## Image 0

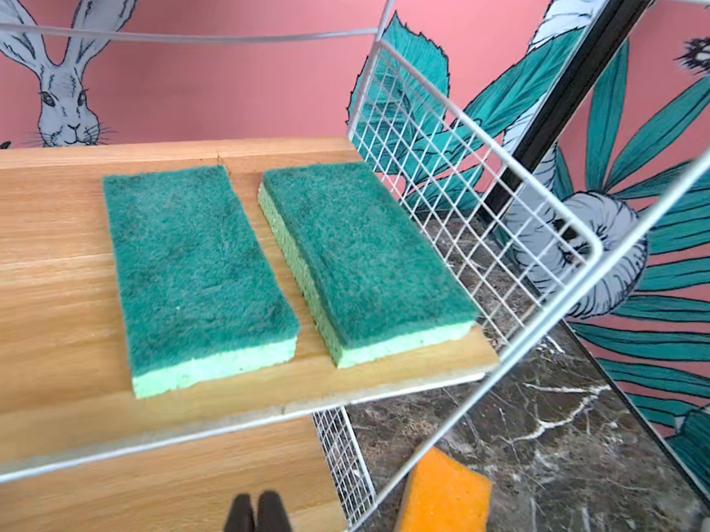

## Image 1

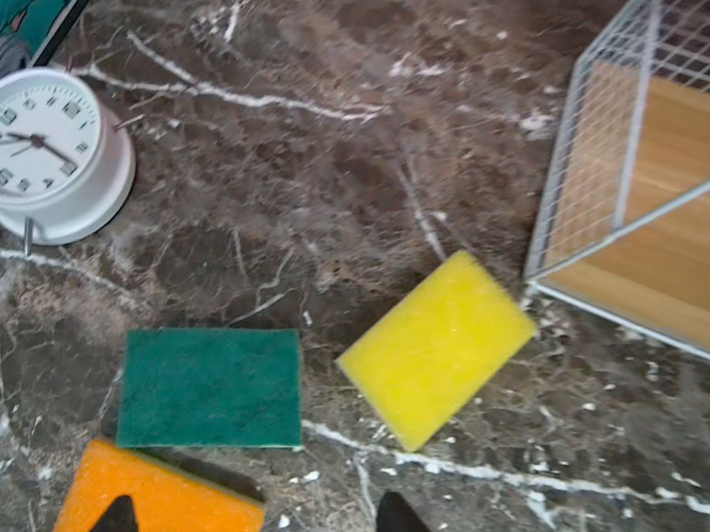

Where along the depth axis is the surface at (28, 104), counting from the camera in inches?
10.5
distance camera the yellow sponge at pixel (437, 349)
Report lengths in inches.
11.9
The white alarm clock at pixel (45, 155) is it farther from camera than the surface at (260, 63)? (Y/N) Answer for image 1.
N
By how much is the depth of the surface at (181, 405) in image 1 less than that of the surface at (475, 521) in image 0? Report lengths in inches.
6.7
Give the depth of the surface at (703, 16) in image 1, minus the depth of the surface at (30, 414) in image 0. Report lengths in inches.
12.5
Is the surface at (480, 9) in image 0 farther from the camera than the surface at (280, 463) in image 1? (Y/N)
Y
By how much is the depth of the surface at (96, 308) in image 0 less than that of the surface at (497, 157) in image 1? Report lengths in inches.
7.9
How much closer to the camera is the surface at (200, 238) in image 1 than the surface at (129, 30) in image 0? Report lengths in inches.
3.8
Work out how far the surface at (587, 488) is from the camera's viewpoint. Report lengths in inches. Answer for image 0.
20.4
